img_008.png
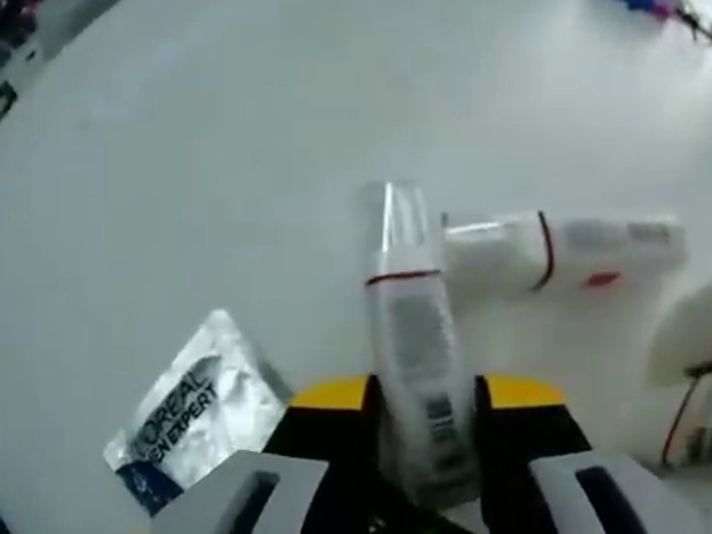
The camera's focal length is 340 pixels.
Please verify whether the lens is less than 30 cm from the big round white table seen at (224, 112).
Yes
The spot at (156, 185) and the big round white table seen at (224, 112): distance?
6.6 cm
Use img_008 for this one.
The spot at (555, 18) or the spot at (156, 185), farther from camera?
The spot at (555, 18)
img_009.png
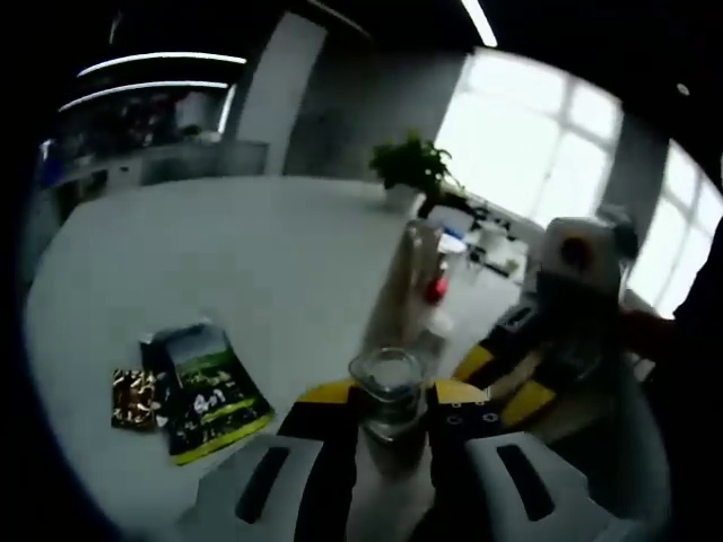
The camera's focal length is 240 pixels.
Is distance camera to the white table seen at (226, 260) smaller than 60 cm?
Yes
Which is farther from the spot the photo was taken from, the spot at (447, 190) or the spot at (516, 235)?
The spot at (516, 235)
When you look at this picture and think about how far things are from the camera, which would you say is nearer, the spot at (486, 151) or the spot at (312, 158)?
The spot at (486, 151)
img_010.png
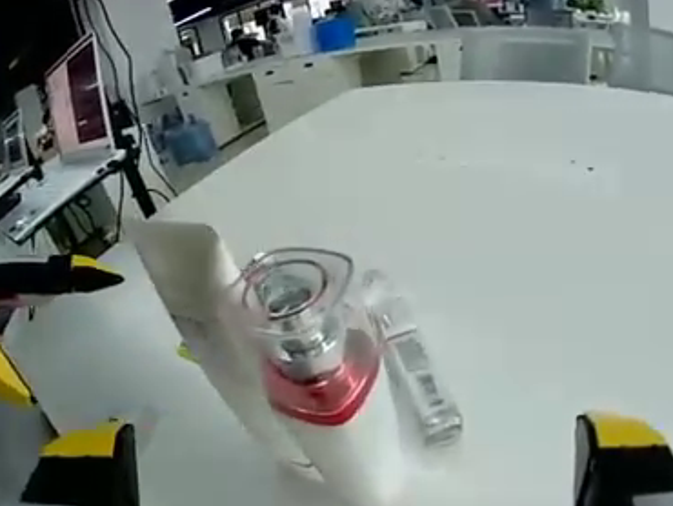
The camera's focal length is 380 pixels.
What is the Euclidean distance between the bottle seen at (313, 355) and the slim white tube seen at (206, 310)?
4.6 cm
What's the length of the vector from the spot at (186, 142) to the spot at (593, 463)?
368.2 cm
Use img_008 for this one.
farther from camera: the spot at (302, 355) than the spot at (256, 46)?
No
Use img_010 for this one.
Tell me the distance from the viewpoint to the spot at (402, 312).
29.6 cm
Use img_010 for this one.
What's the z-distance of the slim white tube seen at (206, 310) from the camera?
13.4 cm
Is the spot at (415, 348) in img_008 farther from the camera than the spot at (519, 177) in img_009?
No
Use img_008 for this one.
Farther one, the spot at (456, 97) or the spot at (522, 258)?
The spot at (456, 97)
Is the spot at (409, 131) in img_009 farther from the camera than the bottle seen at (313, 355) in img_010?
Yes
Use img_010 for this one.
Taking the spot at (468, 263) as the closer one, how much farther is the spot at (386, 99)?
59.5 cm
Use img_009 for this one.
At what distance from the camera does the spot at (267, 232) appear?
47.8 cm
